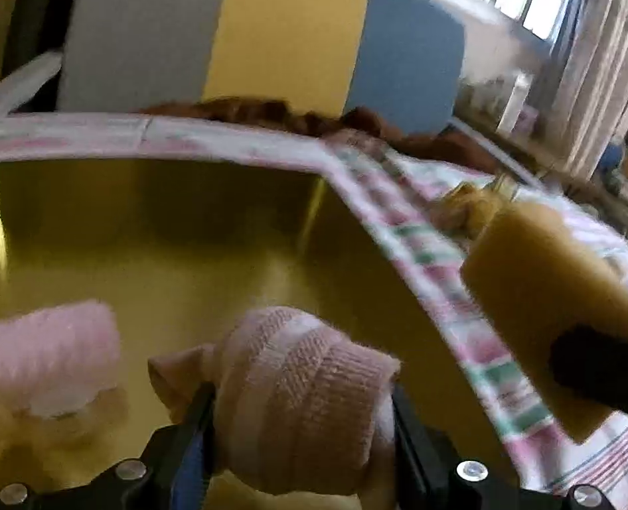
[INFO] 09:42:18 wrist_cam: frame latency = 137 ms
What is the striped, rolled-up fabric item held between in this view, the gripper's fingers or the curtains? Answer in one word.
Fingers

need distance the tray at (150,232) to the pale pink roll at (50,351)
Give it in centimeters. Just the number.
15.3

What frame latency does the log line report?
The log line reports a frame latency of 137 ms.

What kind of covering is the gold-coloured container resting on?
A patterned, checked cloth

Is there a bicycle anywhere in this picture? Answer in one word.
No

